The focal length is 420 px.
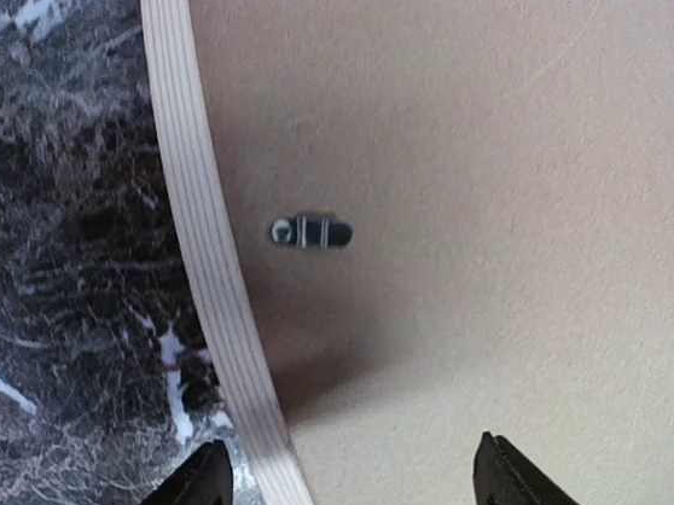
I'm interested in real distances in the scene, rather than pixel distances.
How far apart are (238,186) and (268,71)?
3.7cm

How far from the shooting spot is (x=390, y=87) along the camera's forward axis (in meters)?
0.13

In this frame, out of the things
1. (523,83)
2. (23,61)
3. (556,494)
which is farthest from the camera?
(523,83)

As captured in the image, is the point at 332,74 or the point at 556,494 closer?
the point at 556,494

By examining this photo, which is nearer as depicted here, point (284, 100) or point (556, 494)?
point (556, 494)

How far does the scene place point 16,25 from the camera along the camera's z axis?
10.1 centimetres

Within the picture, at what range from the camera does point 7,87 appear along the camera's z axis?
0.10m

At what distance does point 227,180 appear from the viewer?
0.392 feet

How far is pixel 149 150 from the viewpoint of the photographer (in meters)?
0.12

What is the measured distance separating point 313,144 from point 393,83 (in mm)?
34

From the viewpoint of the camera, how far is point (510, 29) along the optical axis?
138 mm

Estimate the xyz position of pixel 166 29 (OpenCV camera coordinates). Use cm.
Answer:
(-5.5, -7.1, 11.1)

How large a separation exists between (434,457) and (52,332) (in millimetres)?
139

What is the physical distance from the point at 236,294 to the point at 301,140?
1.97 inches

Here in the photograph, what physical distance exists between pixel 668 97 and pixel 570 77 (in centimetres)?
8.7

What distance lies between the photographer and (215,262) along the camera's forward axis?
0.389 feet

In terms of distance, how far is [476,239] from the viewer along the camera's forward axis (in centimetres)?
13.6

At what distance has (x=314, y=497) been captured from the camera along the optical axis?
0.13 meters

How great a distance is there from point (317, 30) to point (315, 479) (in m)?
0.15

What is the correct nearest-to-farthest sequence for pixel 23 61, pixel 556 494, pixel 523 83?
pixel 556 494, pixel 23 61, pixel 523 83

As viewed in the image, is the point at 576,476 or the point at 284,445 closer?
the point at 284,445

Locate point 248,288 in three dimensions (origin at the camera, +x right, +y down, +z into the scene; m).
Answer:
(-0.027, 0.011, 0.122)

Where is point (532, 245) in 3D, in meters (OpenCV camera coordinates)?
(0.072, -0.002, 0.141)
